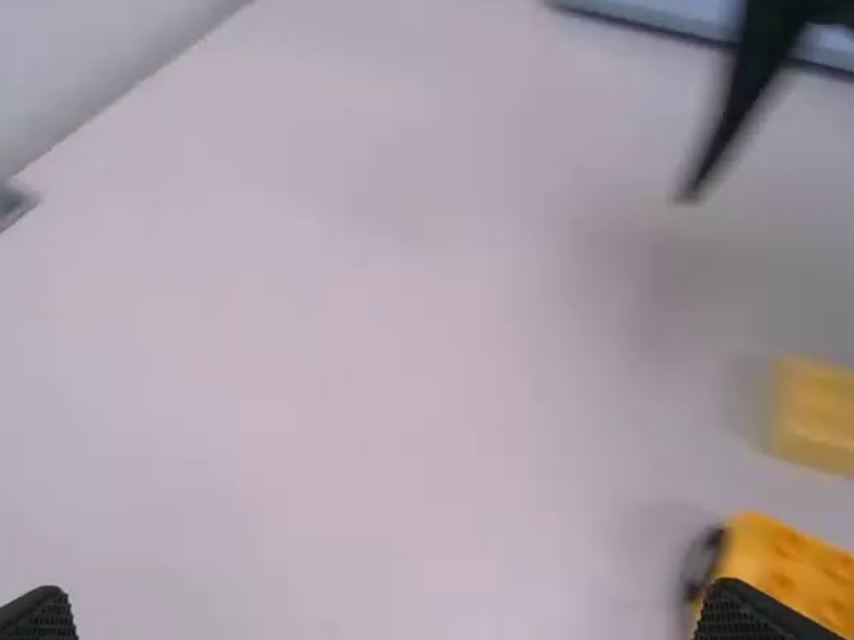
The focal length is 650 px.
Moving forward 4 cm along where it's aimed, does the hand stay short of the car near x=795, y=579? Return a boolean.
true
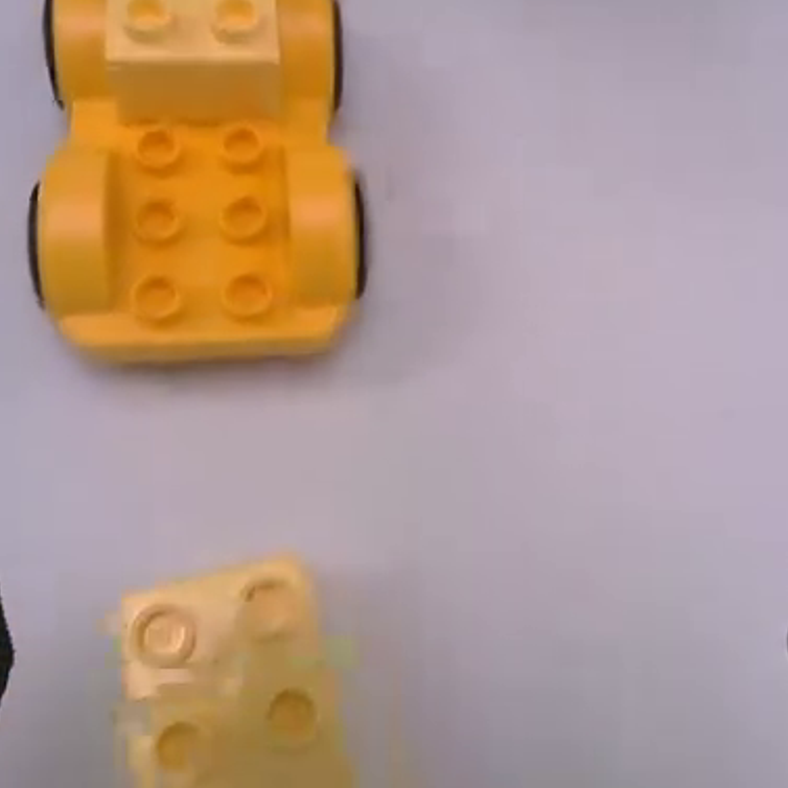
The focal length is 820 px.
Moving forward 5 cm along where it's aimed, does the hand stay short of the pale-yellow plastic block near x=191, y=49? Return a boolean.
true
